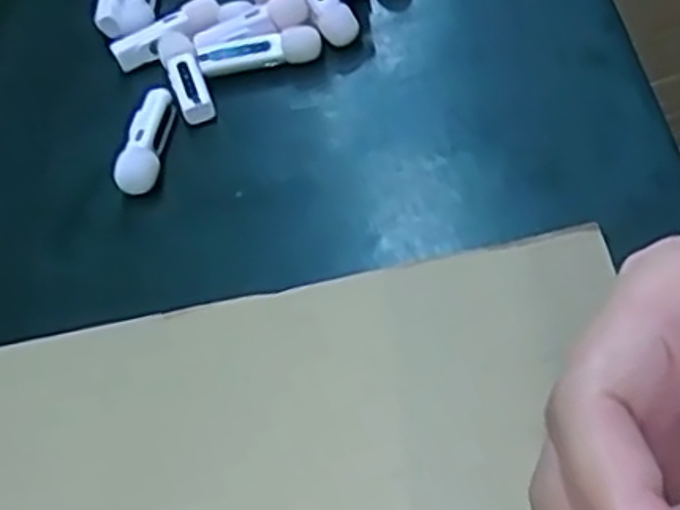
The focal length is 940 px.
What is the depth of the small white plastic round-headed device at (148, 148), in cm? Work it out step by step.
Edges: (161, 87), (129, 195)
Real span ≈ 5.7 cm
Span in pixels = √((161 − 129)² + (195 − 87)²) = 113 px
Distance = focal length × real span ÷ span in pixels = 940 × 5.7 ÷ 113 = 47.4 cm
